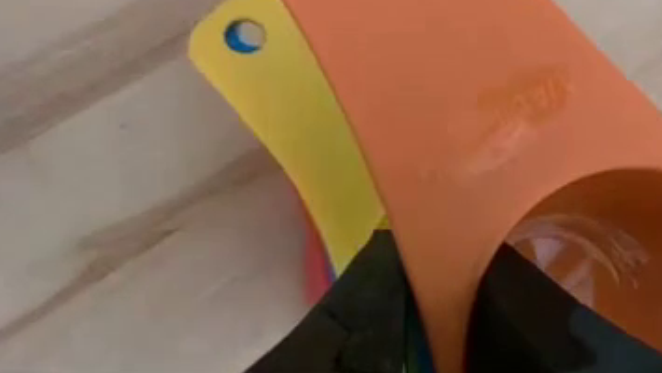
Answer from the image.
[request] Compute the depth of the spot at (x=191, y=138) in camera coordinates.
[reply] 0.197 m.
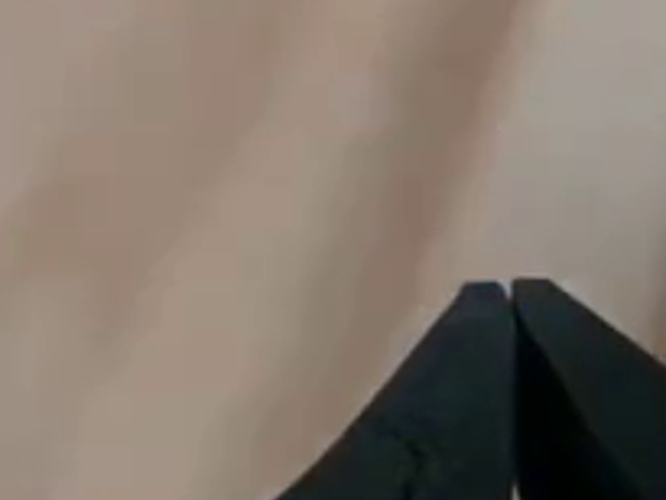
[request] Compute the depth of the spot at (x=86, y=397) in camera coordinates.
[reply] 0.184 m.
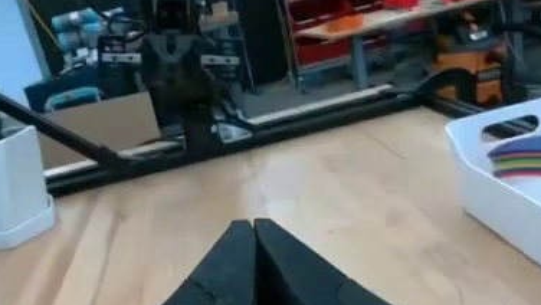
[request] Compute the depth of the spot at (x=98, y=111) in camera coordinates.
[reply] 2.521 m.
